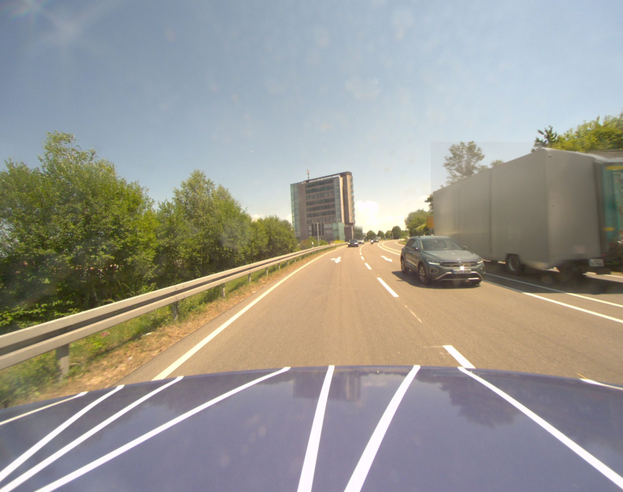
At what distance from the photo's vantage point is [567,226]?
6.28 meters

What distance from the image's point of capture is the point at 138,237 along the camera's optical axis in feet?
47.6

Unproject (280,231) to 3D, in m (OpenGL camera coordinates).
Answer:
(-4.56, 2.29, -40.32)

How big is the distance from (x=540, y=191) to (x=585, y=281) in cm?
375

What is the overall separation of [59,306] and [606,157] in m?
19.8

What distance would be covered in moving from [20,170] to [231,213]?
1420cm

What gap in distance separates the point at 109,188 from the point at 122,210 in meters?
1.32

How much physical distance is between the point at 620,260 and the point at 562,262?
4.28ft

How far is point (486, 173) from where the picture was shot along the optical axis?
23.1m

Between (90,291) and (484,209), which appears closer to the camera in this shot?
(484,209)

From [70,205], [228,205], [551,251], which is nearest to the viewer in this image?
[551,251]

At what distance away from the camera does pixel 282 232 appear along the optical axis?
40020 millimetres

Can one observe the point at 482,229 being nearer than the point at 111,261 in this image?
Yes

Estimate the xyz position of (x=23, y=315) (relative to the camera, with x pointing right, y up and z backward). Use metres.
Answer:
(-11.49, -2.76, -11.27)

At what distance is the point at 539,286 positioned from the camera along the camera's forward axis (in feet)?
24.2

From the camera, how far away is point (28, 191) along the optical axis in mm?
12116

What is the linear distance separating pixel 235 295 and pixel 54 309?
10.9m

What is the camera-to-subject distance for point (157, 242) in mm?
16772

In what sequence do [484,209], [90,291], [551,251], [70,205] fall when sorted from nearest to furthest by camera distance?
1. [551,251]
2. [484,209]
3. [70,205]
4. [90,291]

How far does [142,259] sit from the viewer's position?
48.9 ft

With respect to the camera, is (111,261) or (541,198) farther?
(111,261)

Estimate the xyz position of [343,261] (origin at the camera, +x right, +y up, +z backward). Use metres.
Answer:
(2.47, -1.15, -18.41)

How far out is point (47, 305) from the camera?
41.6 feet
